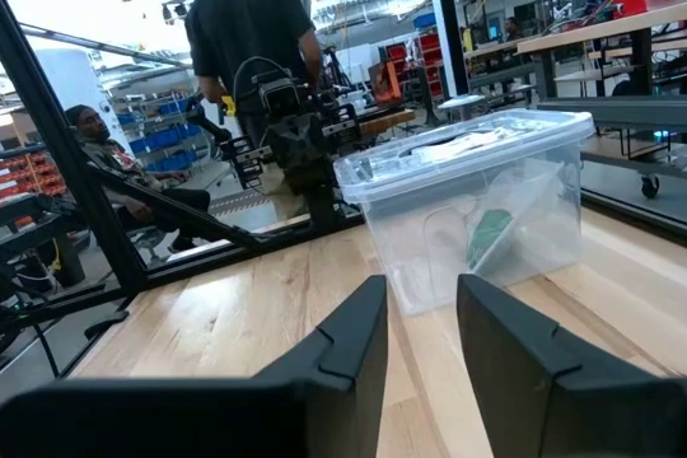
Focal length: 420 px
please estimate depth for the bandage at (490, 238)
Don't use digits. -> forty-five centimetres
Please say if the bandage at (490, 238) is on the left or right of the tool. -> right
